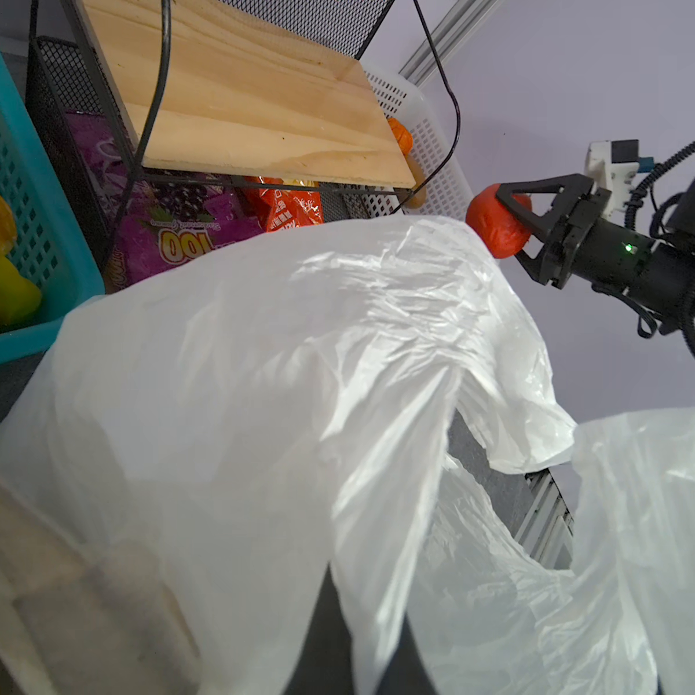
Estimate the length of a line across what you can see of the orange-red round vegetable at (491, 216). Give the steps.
Real size ~ 7.4 cm
Edge pixels: (477, 194), (515, 253)
Apparent size = sqrt((515 - 477)**2 + (253 - 194)**2) = 70 px
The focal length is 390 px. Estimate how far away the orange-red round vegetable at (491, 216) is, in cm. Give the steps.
Depth = focal length * real size / apparent size = 390 * 7.4 / 70 = 41.2 cm
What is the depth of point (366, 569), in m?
0.080
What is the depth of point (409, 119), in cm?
73.7
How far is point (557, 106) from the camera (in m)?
0.608
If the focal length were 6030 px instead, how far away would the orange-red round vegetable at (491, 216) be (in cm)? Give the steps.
Depth = focal length * real size / apparent size = 6030 * 7.4 / 70 = 637.5 cm
